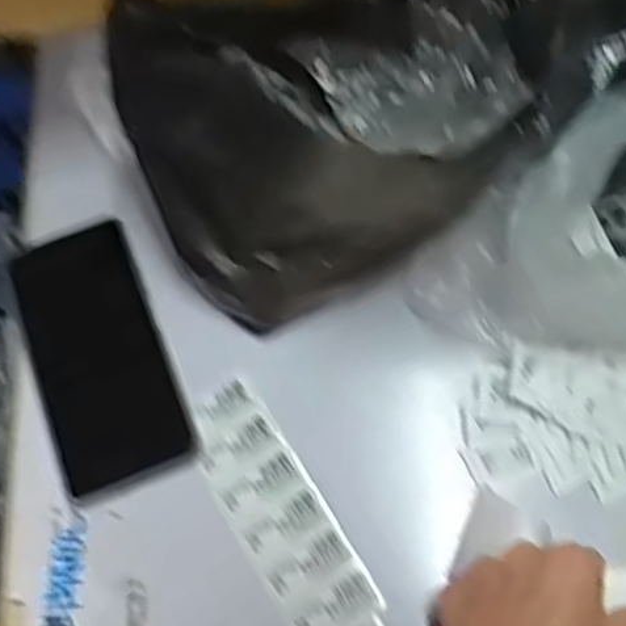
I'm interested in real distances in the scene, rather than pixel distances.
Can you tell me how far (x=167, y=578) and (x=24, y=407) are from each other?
0.131m

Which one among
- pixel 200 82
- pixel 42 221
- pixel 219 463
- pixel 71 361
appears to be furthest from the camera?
pixel 71 361

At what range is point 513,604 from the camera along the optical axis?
13.51 inches

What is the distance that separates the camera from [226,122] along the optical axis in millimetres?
371

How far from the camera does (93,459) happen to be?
590 millimetres

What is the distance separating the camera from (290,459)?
44.5 centimetres

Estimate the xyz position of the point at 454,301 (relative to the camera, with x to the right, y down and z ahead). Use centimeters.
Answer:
(8.1, -0.7, 44.6)

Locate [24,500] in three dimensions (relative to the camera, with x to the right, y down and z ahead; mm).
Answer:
(-161, 105, 444)

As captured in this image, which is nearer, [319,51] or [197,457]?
[319,51]

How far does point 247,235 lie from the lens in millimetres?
427

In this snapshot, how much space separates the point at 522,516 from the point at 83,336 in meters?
0.336

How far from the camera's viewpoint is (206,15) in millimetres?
397

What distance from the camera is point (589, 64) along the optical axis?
0.453 metres

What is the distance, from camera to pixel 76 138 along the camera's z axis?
0.526 meters

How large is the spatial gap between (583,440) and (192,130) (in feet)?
0.859

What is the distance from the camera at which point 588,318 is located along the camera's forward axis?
0.423 metres

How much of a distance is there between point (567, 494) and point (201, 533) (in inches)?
7.93

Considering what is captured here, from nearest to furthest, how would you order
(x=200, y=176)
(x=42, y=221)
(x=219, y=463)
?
(x=200, y=176), (x=219, y=463), (x=42, y=221)

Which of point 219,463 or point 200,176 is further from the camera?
point 219,463

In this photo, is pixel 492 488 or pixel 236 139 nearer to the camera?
pixel 236 139

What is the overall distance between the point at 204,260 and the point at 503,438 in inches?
7.65

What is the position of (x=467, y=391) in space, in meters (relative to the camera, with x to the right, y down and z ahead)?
(0.087, 0.044, 0.442)

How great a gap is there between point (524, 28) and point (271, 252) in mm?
171
